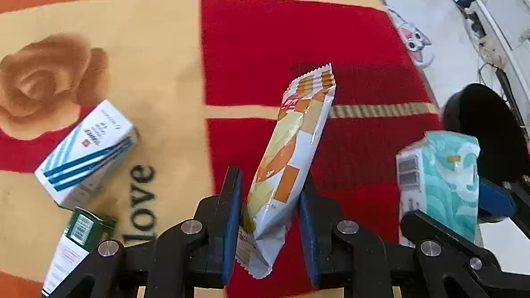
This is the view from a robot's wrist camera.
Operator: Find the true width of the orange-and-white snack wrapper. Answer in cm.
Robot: 2.0
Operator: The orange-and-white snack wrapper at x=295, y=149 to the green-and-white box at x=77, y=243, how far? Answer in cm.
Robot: 13.6
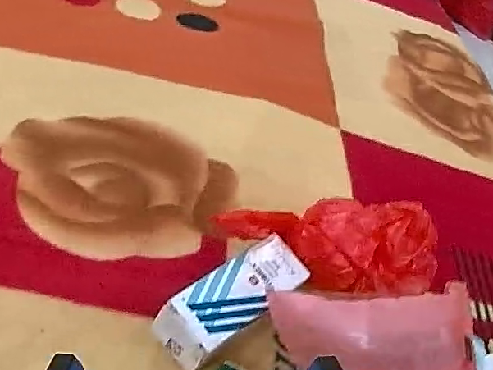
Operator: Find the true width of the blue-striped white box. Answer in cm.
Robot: 2.8
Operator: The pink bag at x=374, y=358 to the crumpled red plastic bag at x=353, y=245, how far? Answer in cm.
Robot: 7.4
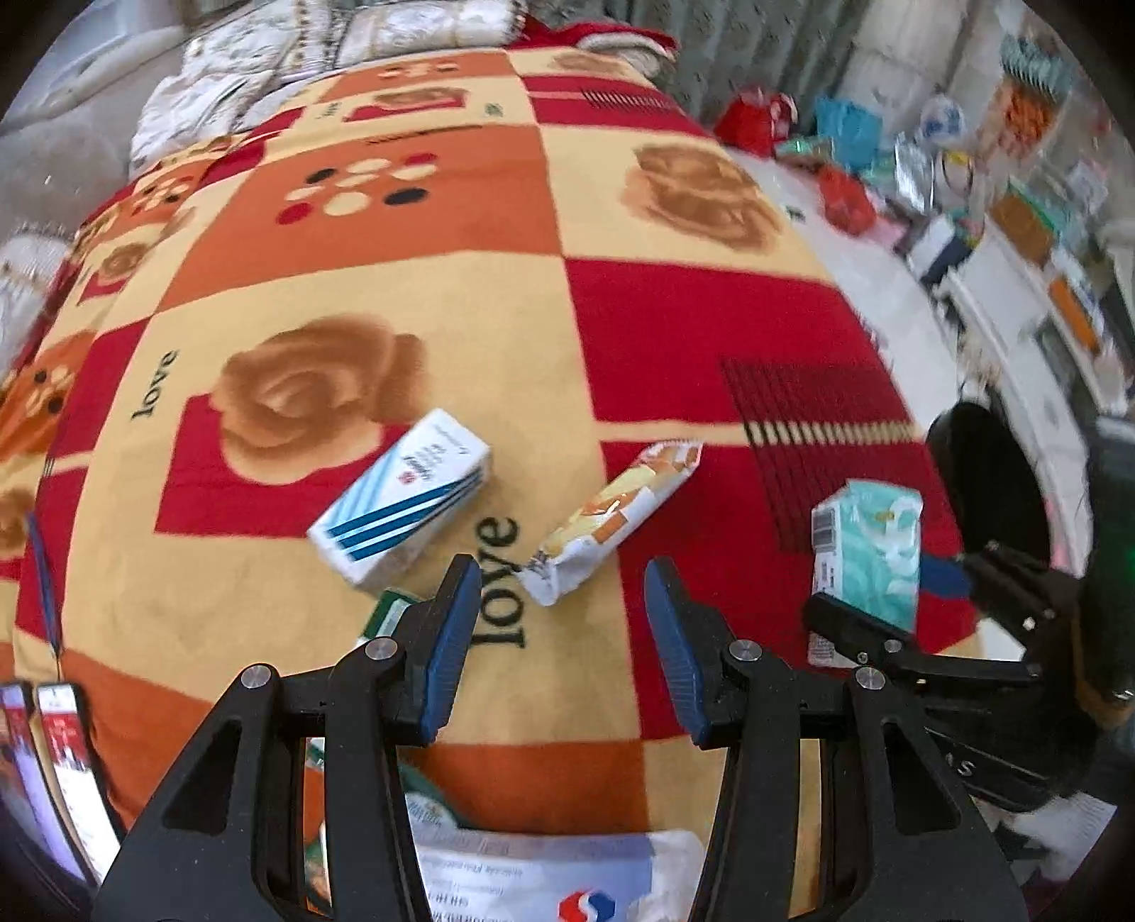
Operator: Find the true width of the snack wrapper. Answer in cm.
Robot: 1.9
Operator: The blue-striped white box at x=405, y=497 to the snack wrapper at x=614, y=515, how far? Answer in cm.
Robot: 7.5
